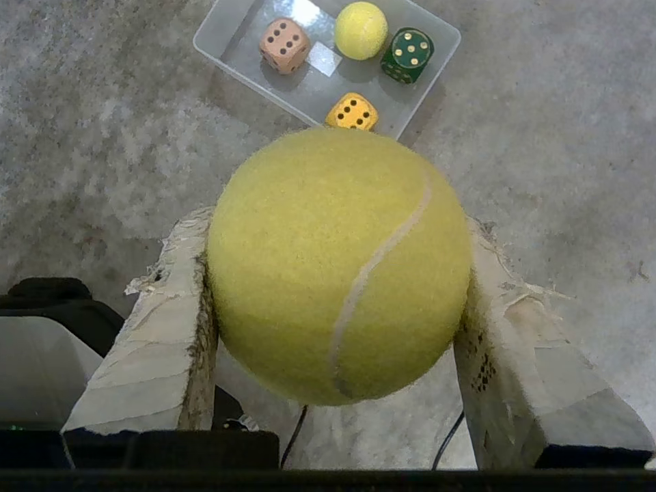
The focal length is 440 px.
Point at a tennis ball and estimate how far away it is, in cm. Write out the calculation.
Location: (360, 24)
Opposite edges: (335, 30), (387, 30)
Apparent size = 387 - 335 = 52 px
Real size ≈ 6.4 cm
Distance from the camera = focal length · real size / apparent size = 440 · 6.4 / 52 = 54.2 cm
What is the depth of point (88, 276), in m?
0.615
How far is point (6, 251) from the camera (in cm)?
61.8
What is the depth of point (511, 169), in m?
0.586
